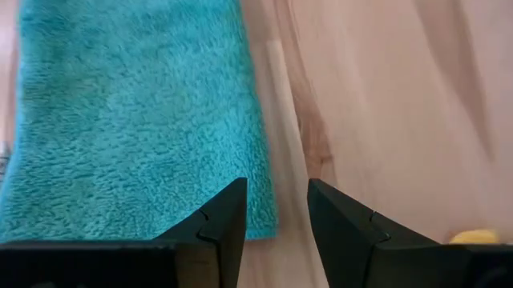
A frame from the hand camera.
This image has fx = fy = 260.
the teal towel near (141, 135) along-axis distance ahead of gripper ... 4 cm
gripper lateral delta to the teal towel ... left: 8 cm
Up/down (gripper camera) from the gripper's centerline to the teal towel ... up
